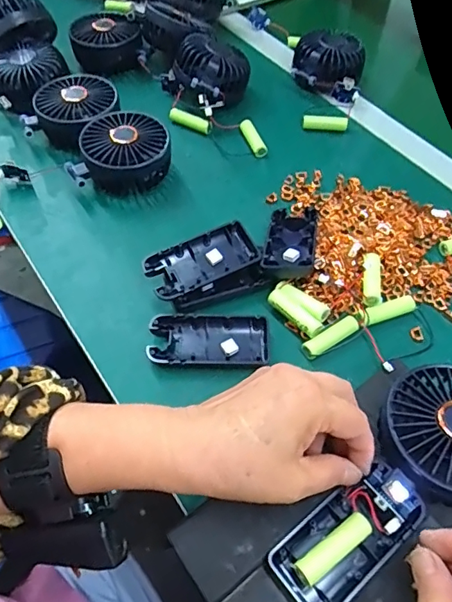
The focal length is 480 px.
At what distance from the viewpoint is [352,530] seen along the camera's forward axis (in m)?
0.28

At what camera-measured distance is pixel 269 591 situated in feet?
0.92

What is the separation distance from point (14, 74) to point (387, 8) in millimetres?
733

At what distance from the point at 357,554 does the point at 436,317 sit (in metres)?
0.21

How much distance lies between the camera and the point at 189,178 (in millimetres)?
507

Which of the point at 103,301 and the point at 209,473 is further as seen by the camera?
the point at 103,301

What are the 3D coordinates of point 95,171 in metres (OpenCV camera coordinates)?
(-0.128, -0.128, 0.477)

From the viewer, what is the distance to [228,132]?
0.55 meters

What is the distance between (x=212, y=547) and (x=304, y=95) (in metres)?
0.51

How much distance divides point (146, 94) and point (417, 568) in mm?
549

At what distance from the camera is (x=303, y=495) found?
26.6 cm

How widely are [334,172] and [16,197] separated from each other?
12.93 inches

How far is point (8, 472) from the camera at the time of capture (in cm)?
25.3

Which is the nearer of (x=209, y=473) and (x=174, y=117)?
(x=209, y=473)

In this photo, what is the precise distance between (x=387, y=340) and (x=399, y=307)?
0.107 feet

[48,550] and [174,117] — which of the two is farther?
[174,117]

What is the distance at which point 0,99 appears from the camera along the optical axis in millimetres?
534

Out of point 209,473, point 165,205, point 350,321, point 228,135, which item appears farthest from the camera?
point 228,135

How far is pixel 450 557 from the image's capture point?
9.87 inches

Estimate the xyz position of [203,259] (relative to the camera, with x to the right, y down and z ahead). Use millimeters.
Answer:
(-19, -36, 416)

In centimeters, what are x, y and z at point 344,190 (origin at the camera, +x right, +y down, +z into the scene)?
(12.1, -11.3, 49.3)

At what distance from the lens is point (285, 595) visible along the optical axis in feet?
0.91

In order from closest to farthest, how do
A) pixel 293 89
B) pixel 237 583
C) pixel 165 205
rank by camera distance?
pixel 237 583
pixel 165 205
pixel 293 89
